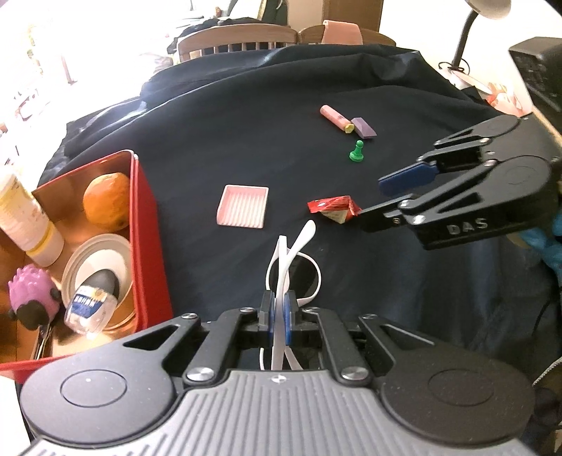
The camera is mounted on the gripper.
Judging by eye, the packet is 226mm from the camera.
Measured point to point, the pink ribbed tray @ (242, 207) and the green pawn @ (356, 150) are 152mm apart.
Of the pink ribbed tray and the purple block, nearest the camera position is the pink ribbed tray.
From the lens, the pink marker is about 333mm away.
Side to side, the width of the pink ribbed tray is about 44mm.
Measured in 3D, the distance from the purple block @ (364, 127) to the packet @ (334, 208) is 168mm.
